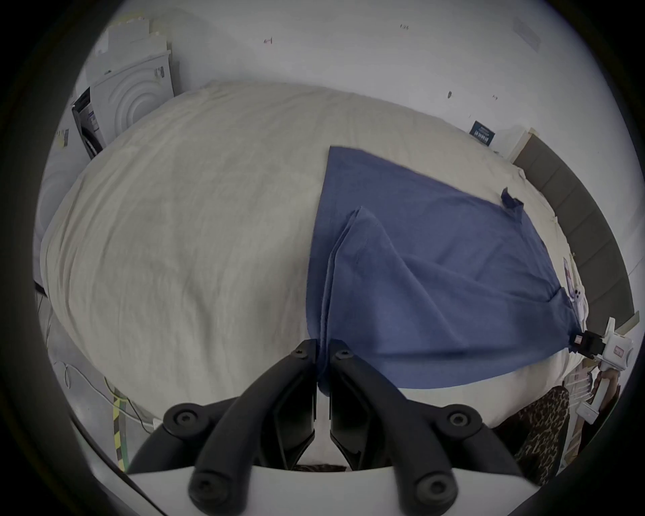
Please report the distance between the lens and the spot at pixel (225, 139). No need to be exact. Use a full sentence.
The distance from the camera to the spot at pixel (225, 139) is 28 centimeters.
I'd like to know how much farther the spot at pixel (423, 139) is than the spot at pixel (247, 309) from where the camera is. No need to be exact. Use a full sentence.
Along the optical axis, the spot at pixel (423, 139) is offset behind the spot at pixel (247, 309) by 26 centimeters.
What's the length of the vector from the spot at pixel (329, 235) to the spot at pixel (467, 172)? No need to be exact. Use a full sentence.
The straight-line distance between the spot at pixel (329, 235) and the spot at pixel (467, 172) is 45 centimeters.
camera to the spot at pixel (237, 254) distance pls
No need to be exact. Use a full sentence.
The spot at pixel (237, 254) is at a depth of 17 centimeters.
